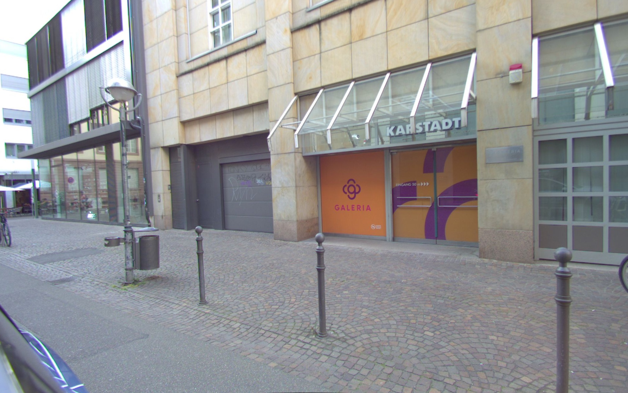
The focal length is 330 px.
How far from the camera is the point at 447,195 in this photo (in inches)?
294

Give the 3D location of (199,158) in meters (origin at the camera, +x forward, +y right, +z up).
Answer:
(12.14, -4.08, 1.33)

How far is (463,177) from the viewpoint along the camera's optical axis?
723 centimetres

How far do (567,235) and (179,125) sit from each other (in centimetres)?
1134

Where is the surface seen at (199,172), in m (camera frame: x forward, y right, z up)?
(12.12, -4.07, 0.84)

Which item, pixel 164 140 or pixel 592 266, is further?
pixel 164 140

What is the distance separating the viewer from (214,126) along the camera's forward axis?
10.8m

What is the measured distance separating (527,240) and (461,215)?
5.59 ft

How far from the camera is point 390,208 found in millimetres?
8192

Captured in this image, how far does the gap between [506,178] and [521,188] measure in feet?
0.90

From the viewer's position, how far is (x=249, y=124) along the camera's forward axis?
32.3 feet

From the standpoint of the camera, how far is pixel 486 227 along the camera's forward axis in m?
6.07

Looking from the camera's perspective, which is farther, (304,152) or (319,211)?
(319,211)

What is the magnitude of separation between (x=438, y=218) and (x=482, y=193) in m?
1.63

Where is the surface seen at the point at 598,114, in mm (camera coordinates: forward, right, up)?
(5339, 4735, 1285)

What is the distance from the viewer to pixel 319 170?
9361 mm

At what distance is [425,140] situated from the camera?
698 cm

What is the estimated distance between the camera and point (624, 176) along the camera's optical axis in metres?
5.32

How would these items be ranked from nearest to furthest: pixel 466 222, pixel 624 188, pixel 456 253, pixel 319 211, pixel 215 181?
pixel 624 188 < pixel 456 253 < pixel 466 222 < pixel 319 211 < pixel 215 181

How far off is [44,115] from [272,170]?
56.2ft

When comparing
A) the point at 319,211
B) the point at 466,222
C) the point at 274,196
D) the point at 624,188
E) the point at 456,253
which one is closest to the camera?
the point at 624,188

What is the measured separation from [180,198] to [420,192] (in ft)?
28.8

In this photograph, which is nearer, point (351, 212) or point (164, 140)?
point (351, 212)
